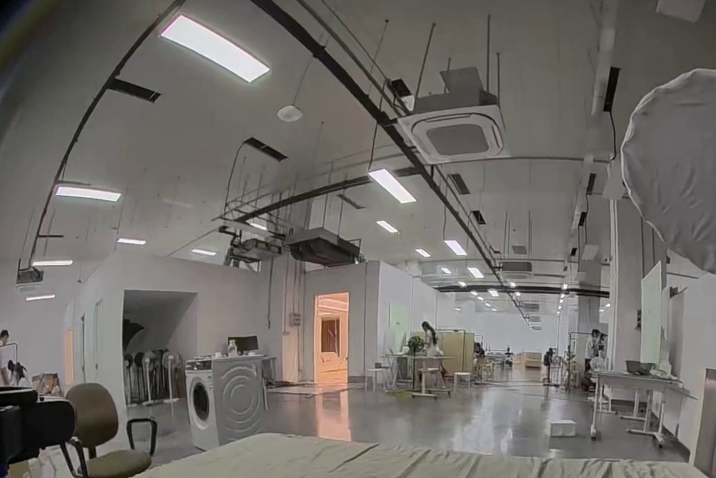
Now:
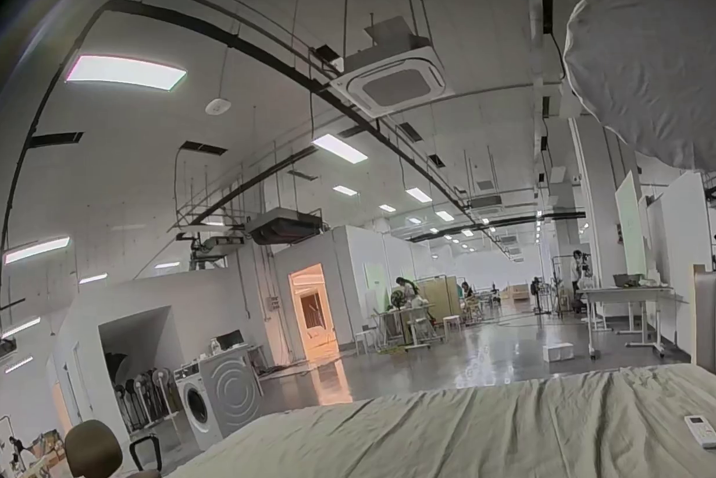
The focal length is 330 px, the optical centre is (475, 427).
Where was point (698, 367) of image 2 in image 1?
[695, 468]
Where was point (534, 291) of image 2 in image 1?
[546, 361]
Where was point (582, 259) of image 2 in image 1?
[599, 339]
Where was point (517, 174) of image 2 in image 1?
[551, 245]
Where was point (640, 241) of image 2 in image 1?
[657, 331]
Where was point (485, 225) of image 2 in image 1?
[512, 289]
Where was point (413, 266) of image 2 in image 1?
[435, 314]
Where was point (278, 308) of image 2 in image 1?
[299, 325]
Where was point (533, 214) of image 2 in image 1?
[559, 286]
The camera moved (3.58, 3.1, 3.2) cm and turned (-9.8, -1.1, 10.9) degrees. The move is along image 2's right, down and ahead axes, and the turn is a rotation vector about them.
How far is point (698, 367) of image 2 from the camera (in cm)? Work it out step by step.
In image 1: (695, 468)
Lens distortion: too large to triangulate
Depth ≈ 101.7 cm
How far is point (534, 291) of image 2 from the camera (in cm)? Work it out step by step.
In image 1: (546, 361)
Lens distortion: too large to triangulate
Depth ≈ 717.3 cm
